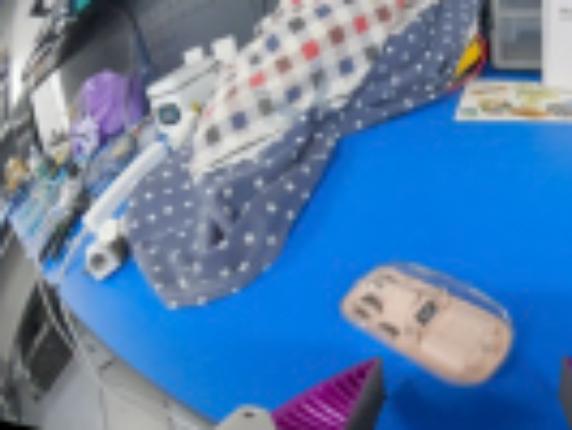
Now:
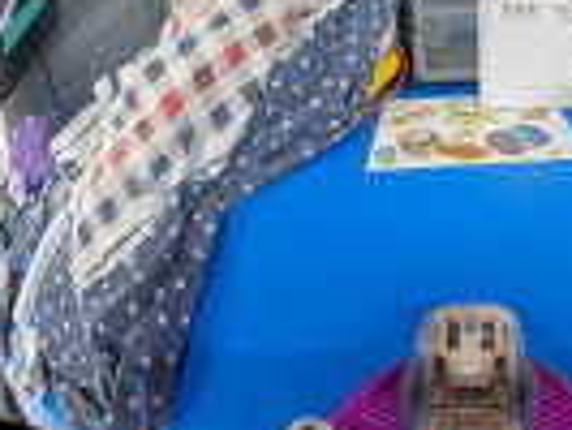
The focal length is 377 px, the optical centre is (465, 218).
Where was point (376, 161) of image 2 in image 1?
[461, 115]
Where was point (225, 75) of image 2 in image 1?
[353, 37]
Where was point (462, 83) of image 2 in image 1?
[528, 72]
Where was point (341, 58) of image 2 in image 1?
[438, 39]
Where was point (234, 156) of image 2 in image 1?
[353, 98]
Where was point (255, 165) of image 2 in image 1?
[367, 108]
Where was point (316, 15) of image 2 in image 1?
[420, 5]
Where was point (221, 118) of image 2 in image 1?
[346, 67]
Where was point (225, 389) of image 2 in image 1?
[333, 238]
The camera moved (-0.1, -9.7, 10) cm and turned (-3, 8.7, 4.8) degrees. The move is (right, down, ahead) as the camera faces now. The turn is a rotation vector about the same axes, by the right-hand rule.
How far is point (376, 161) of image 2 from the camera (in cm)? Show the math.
Same point in image 1: (461, 115)
Lens distortion: small
Without the rotation = (461, 115) rotated by (3, -8.7, -4.8) degrees = (393, 95)
Shift in y = 95 - 161 = -66 px
Pixels from centre = 95 - 218 = -123 px
Depth = (focal length * move down - pixels from centre * move ahead) / shift = (377 * (-9.7) - (-123) * 10) / (-66) = (-3656.9 - (-1230)) / (-66) = -2426.9 / (-66) = 36.8 cm
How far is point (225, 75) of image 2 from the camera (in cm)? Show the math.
Same point in image 1: (353, 37)
Lens distortion: too large to triangulate
Depth by eye: about 26.3 cm
